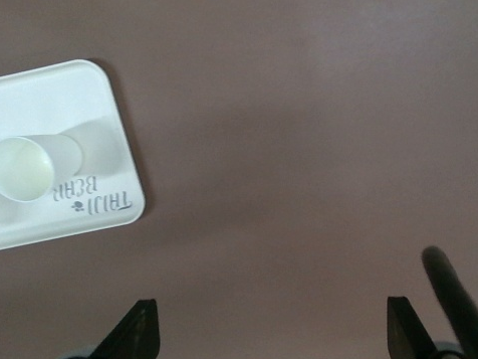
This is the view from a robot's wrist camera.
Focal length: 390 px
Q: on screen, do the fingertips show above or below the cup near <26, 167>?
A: Below.
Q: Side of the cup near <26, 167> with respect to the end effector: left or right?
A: Left.
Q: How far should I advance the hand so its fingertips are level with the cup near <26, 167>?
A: 27.9 centimeters.
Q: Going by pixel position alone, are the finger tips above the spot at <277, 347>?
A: Yes.
